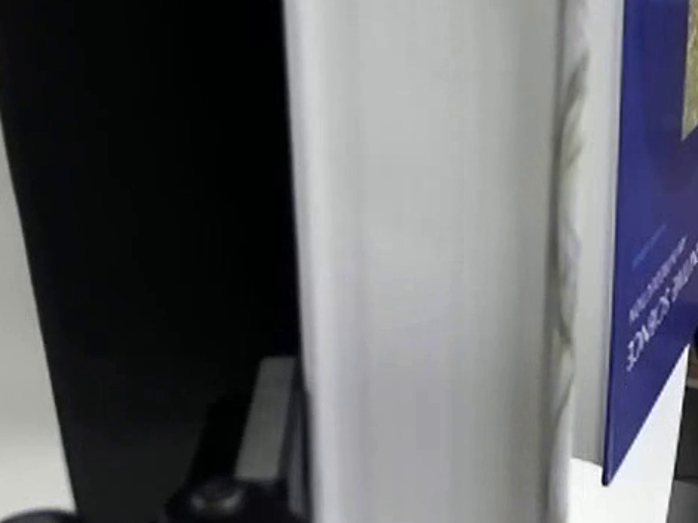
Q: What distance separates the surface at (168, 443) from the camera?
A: 27.1 cm.
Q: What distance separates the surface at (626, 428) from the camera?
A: 35.7 cm.
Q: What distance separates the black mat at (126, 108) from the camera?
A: 23.9 cm.
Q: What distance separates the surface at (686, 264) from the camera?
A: 41.5 cm.
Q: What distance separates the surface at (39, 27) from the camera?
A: 21.3 cm.
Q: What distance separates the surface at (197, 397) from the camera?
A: 27.8 cm.
